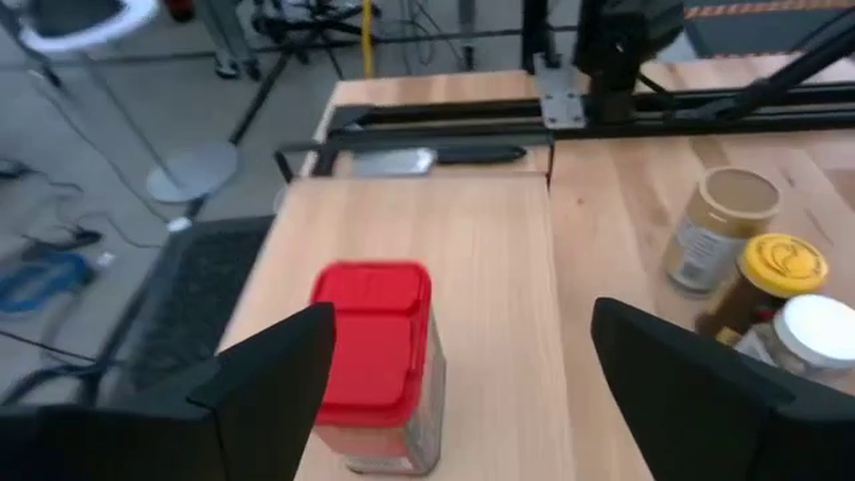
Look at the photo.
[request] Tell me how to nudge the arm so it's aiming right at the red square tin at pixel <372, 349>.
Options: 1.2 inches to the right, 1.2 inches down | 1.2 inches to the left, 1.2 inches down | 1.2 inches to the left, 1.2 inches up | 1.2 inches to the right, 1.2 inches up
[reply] 1.2 inches to the left, 1.2 inches down
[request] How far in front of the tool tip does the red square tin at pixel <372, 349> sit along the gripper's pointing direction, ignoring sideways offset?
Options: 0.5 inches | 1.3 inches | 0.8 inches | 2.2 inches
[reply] 1.3 inches
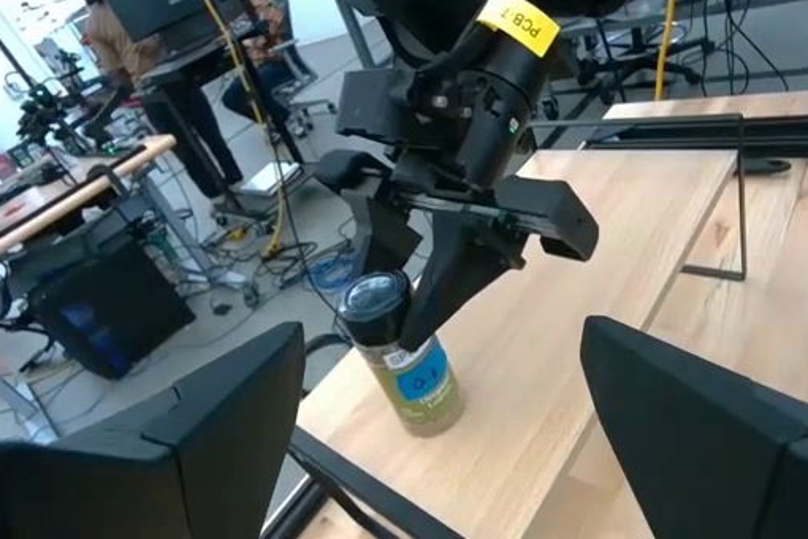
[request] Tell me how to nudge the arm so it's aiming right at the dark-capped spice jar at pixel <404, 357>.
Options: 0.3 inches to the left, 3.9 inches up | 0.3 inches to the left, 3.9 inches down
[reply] 0.3 inches to the left, 3.9 inches down
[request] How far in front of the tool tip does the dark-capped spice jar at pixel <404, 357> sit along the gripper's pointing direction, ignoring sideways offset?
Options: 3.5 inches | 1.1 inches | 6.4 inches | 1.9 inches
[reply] 6.4 inches
